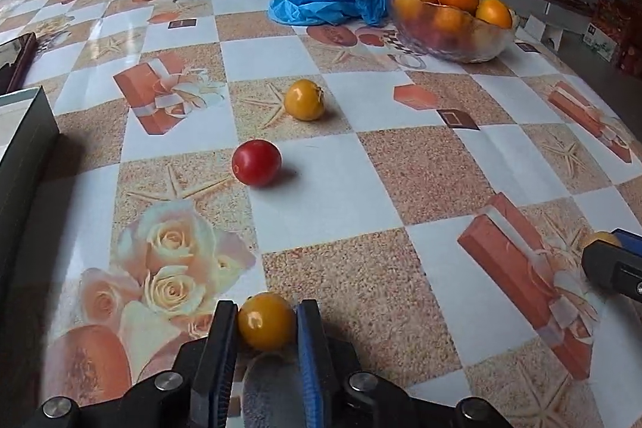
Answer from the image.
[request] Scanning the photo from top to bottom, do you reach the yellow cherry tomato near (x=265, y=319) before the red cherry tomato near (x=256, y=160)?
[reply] no
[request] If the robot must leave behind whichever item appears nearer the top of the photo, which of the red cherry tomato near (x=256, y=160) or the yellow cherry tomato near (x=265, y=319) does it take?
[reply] the yellow cherry tomato
